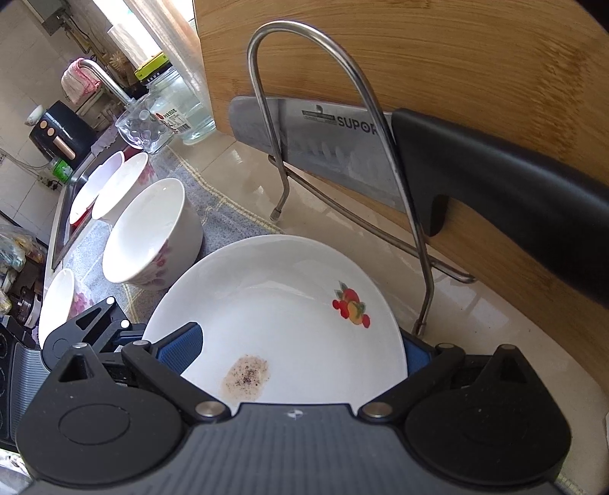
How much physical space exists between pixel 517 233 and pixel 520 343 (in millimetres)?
104

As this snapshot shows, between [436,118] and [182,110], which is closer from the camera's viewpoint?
[436,118]

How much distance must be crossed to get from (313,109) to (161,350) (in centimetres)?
12.0

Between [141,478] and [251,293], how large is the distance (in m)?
0.162

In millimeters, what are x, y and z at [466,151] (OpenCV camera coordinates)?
(47, -30, 63)

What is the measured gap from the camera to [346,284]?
0.156 meters

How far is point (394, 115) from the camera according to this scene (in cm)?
7.9

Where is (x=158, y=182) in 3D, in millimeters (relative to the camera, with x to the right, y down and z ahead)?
(-135, -78, 251)

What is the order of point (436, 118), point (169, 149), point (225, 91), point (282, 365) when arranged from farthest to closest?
point (169, 149) > point (225, 91) > point (282, 365) > point (436, 118)

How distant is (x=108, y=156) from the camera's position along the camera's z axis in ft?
2.764

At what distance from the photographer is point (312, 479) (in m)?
0.037

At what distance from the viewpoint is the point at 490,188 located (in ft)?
0.204

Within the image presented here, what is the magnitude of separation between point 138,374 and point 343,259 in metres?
0.117

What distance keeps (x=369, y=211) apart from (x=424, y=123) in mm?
131

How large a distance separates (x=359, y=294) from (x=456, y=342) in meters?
0.064

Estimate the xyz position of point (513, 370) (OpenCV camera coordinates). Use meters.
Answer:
(0.070, 0.035, 0.065)

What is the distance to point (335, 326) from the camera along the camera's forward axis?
16.2cm

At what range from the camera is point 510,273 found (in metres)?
0.083

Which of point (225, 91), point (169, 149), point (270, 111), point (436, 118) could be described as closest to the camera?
point (436, 118)

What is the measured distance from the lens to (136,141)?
427mm

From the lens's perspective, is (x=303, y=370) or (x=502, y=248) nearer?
(x=502, y=248)

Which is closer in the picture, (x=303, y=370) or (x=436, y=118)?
(x=436, y=118)

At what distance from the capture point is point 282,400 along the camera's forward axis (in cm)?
15.5
